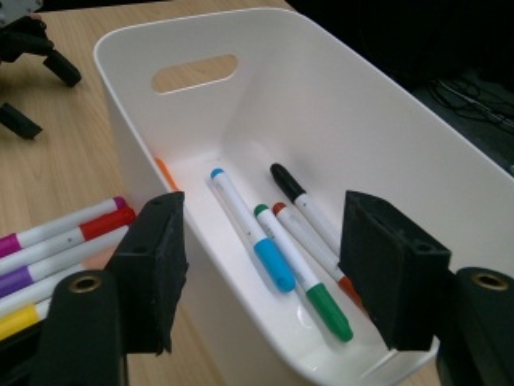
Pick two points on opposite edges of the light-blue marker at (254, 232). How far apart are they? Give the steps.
Real span: about 13.7 cm
Endpoints: (215, 168), (291, 290)
Apparent span = sqrt((291 - 215)^2 + (290 - 168)^2) = 144 px
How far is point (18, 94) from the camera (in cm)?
39.9
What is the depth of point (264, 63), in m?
0.32
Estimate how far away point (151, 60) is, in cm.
26.7
